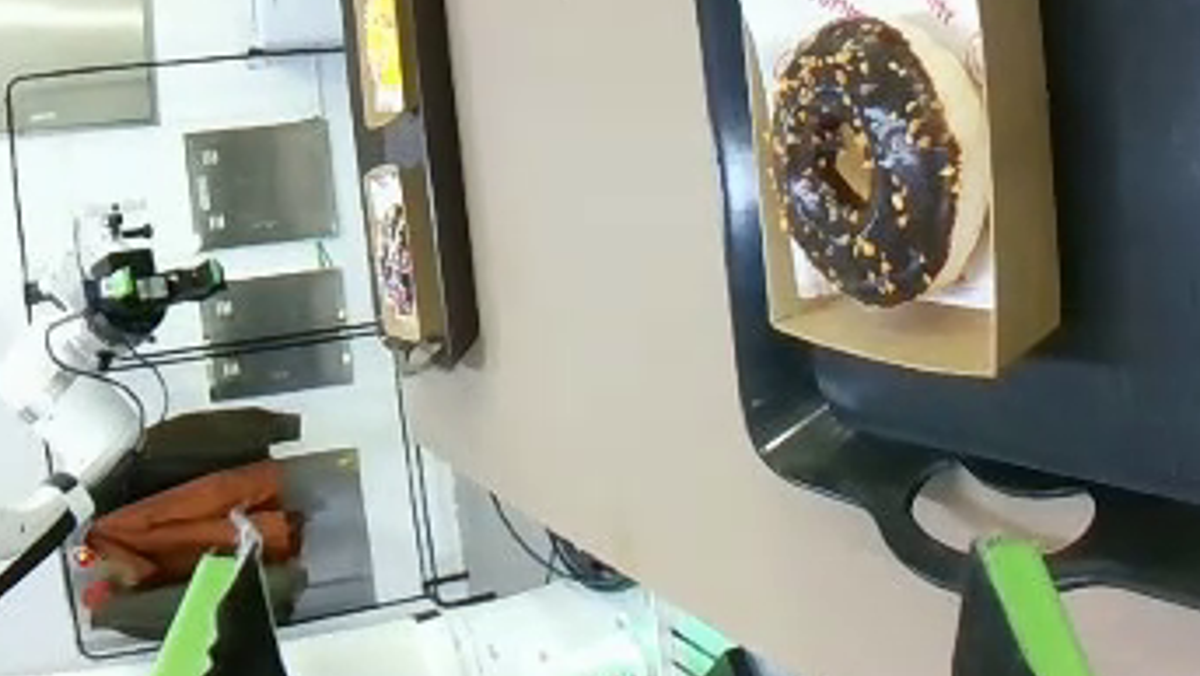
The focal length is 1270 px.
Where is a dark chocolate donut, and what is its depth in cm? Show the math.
Location: (851, 89)
Edge pixels: (867, 19), (867, 302)
Size in pixels = 302 − 19 = 283 px
Physical size ≈ 8.9 cm
Distance = focal length × physical size / size in pixels = 1270 × 8.9 / 283 = 39.9 cm
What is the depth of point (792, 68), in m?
0.417
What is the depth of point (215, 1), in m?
4.227
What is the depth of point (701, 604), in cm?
63.4
